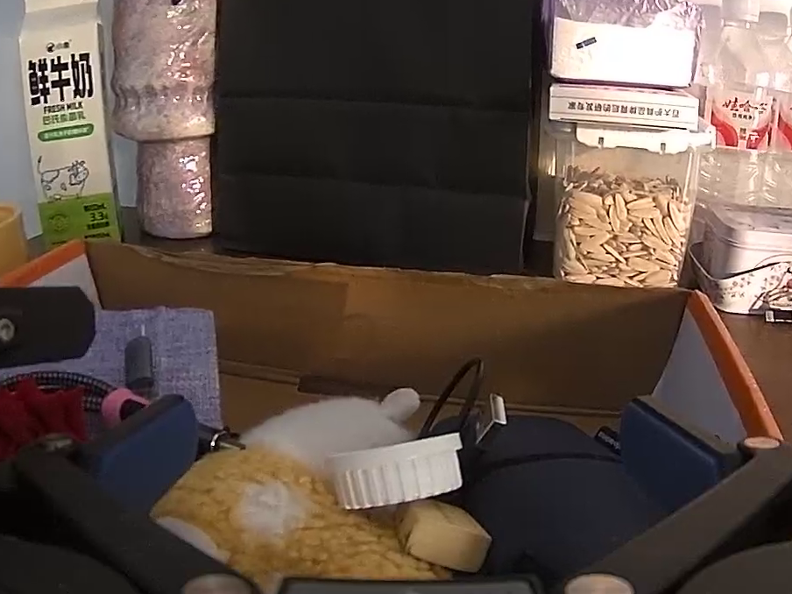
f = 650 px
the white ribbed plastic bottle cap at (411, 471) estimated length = 0.037 metres
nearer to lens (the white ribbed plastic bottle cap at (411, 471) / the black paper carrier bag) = the white ribbed plastic bottle cap
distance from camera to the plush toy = 0.165 metres
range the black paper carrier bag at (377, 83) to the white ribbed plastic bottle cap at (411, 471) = 0.351 metres
